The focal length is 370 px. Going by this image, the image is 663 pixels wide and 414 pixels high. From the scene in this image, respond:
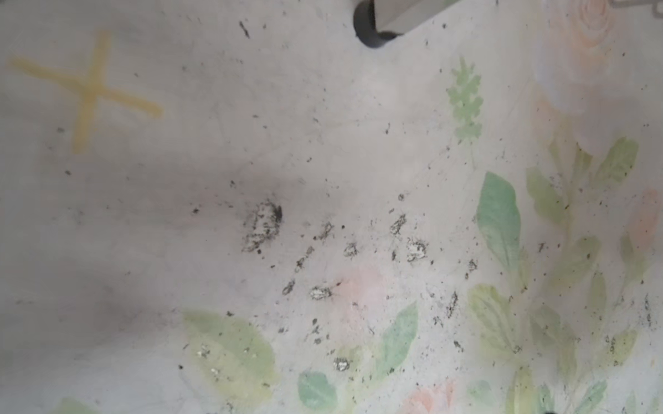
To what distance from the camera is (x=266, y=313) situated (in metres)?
0.140

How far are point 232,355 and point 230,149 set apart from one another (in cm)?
6.8

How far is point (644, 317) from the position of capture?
26.7cm

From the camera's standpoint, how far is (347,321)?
15.4cm

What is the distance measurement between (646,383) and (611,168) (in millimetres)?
199

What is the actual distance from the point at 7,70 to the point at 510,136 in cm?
18.9

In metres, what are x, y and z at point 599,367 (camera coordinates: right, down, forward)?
(0.198, 0.111, 0.244)

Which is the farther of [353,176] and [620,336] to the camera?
[620,336]

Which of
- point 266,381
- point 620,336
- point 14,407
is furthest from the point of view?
point 620,336

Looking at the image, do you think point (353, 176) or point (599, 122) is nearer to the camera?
point (353, 176)

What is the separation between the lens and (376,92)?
0.151 meters

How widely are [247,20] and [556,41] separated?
16.3 centimetres

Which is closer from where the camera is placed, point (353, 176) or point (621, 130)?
point (353, 176)

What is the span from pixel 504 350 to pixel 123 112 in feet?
0.671

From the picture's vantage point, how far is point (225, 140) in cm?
13.0

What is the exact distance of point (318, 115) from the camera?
0.465 ft

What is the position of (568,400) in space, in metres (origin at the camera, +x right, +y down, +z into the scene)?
(0.164, 0.126, 0.232)

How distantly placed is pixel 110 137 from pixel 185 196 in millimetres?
24

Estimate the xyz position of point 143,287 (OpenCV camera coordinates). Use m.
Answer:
(-0.057, 0.024, 0.125)

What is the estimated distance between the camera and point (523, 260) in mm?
198

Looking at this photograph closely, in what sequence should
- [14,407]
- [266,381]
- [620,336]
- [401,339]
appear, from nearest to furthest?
[14,407] → [266,381] → [401,339] → [620,336]

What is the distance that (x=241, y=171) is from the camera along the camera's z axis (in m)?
0.133

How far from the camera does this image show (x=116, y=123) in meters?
0.118
